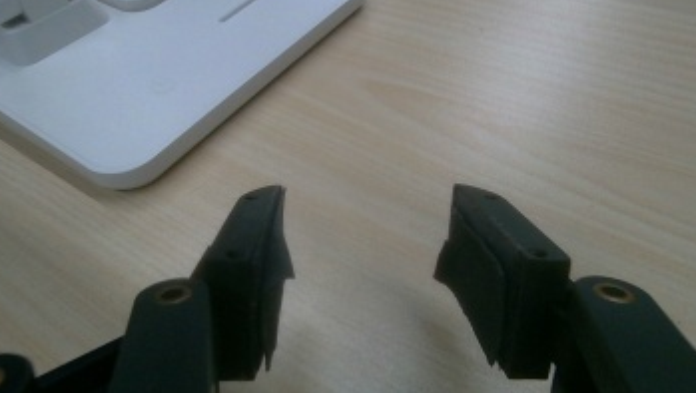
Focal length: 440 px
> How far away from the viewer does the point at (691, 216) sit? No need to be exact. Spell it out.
One hundred forty-two millimetres
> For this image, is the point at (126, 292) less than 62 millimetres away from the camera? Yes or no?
No
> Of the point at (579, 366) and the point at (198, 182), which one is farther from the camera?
The point at (198, 182)
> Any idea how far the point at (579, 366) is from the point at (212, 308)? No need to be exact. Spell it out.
Fifty-six millimetres
